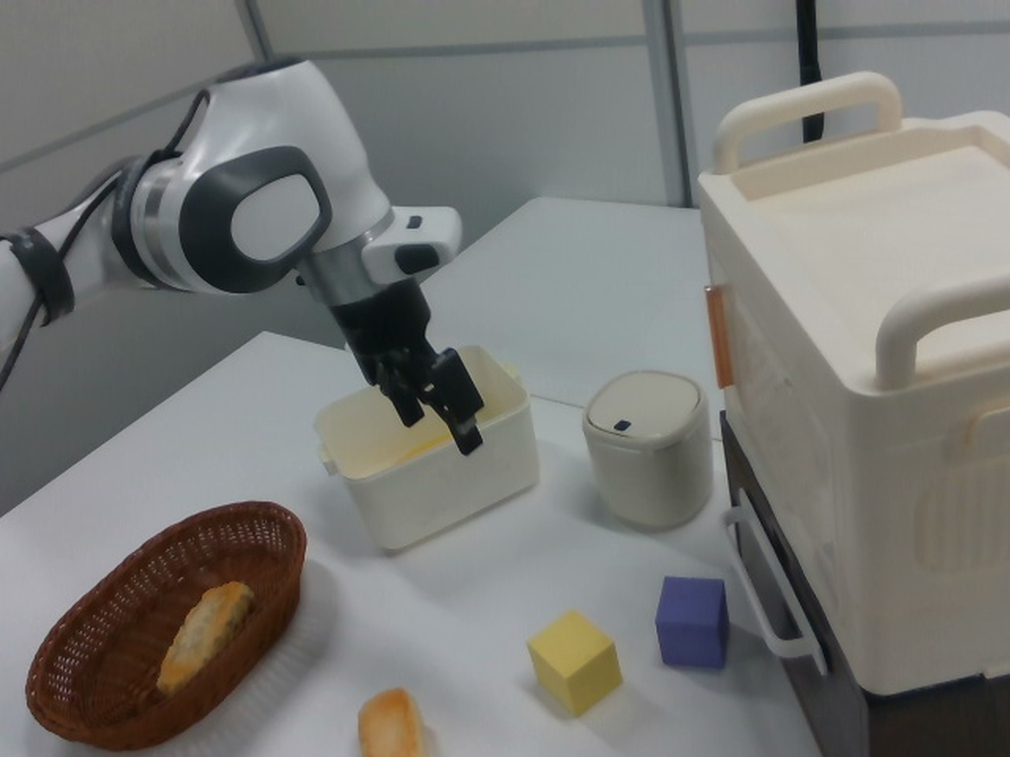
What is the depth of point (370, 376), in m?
0.873
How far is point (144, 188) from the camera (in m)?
0.657
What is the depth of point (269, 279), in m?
0.663
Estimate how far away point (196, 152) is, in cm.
64.3
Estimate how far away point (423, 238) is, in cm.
71.4
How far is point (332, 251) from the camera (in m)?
0.711
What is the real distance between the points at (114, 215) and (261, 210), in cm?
12.3
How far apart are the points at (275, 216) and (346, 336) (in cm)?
15.3
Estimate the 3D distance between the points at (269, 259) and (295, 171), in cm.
6.3
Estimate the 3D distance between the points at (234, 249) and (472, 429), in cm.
26.4
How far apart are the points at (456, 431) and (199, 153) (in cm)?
30.2
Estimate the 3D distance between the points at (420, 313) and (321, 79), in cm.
19.5
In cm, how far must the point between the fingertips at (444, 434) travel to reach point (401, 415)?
4.8
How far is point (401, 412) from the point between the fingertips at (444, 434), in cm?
4.9
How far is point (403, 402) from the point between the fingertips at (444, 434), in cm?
5.1
